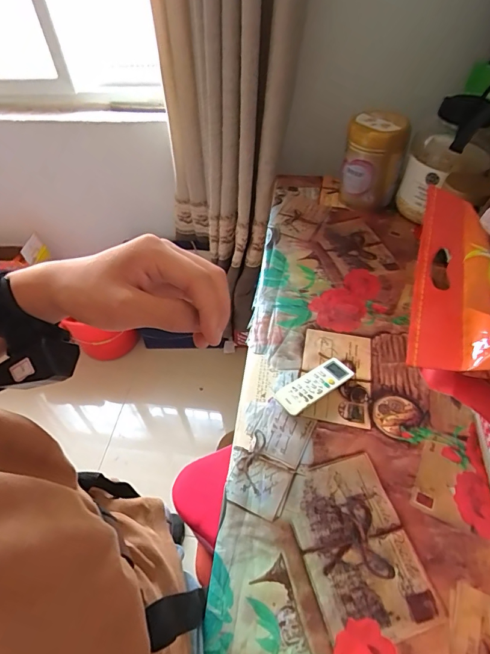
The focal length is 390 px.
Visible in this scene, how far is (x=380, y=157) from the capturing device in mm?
880

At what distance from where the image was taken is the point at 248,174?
42.82 inches

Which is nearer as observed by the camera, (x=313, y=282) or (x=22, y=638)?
(x=22, y=638)

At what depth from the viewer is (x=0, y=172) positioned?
1.52 m

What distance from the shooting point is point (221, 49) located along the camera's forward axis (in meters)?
0.89

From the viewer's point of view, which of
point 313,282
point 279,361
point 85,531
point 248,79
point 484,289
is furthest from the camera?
point 248,79

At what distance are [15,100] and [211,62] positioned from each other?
86.9 centimetres

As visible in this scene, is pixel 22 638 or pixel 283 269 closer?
pixel 22 638

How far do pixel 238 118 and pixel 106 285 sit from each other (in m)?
0.90

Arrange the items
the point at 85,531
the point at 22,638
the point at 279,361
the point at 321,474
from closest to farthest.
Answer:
the point at 22,638 < the point at 85,531 < the point at 321,474 < the point at 279,361

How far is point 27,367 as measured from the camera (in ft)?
0.99

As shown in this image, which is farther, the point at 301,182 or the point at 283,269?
the point at 301,182

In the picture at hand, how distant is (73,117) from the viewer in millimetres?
1343

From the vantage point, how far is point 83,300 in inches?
10.61

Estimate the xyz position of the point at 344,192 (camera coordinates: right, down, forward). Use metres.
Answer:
(0.247, -0.336, 0.982)

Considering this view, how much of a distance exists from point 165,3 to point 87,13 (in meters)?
0.34

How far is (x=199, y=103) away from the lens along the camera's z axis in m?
1.02

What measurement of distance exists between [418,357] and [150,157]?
115.3cm

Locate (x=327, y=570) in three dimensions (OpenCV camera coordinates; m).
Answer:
(0.099, 0.291, 0.469)

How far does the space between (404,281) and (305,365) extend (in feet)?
0.99

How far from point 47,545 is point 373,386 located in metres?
0.52

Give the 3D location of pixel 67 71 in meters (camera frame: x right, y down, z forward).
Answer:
(-0.564, -0.813, 1.251)

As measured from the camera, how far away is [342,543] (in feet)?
1.60
